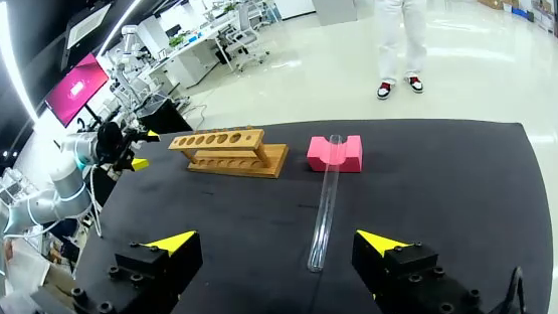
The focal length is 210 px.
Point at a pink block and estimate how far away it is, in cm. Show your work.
Pixel: (350, 151)
Endpoints: (307, 154), (361, 154)
Apparent size = 361 − 307 = 54 px
Actual size ≈ 8.1 cm
Distance = focal length × actual size / apparent size = 210 × 8.1 / 54 = 31.5 cm
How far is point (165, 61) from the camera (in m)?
3.170
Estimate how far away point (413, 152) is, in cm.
29.1
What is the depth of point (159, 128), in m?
1.927
